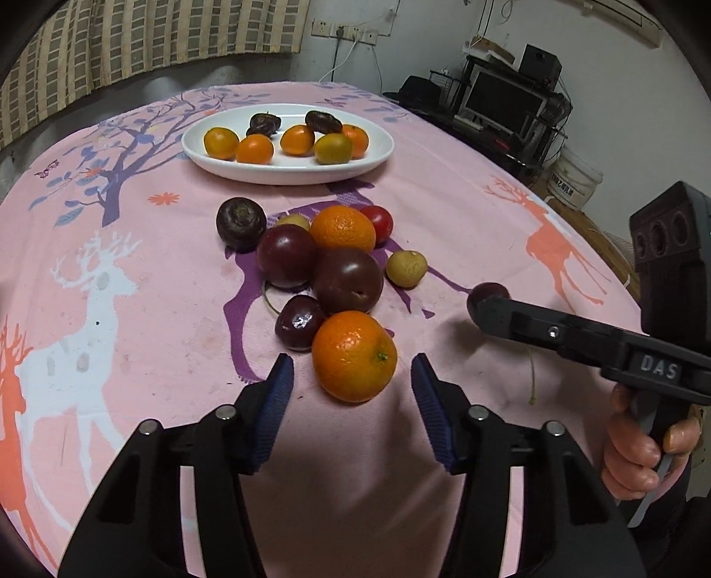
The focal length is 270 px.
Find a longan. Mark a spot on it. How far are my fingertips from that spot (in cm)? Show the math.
Where the fingertips would meet: pixel (351, 363), depth ≈ 13.1 cm
Longan: pixel (406, 267), depth ≈ 17.6 cm
Ahead = object depth - fingertip depth = 17.6 - 13.1 = 4.5 cm
Right of the fingertips ≈ 3.6 cm
Down from the fingertips ≈ -5.1 cm
Straight-line distance = √(ahead² + right² + down²) = √(4.5² + 3.6² + (-5.1)²) = 7.7 cm
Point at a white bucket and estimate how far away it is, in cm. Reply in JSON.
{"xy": [572, 178], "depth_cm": 86.9}
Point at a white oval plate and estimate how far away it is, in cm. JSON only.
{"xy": [284, 176], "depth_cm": 21.0}
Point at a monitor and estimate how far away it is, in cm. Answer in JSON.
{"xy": [507, 104], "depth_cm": 100.0}
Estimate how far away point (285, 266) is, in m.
0.152
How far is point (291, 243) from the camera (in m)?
0.152
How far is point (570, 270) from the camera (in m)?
0.251
